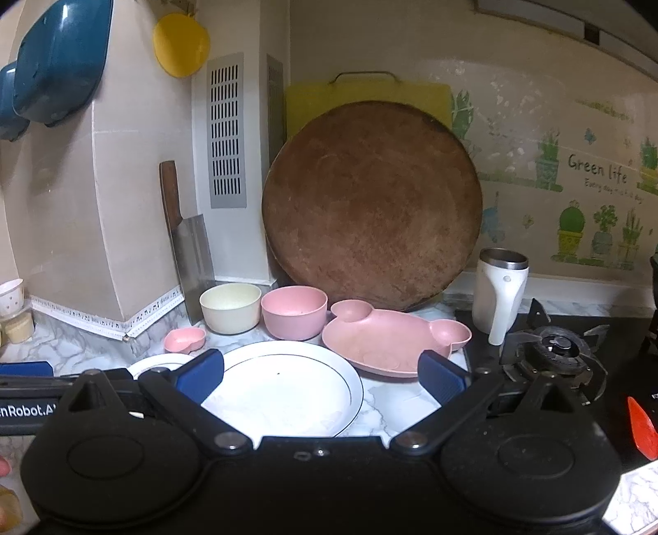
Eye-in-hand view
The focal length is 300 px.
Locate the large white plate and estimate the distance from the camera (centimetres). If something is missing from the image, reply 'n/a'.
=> (284,391), 38.1 cm
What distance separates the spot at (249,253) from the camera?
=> 58.4 cm.
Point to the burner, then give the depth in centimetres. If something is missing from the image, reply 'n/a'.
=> (555,350), 35.9 cm
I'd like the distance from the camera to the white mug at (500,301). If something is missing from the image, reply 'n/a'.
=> 40.4 cm.
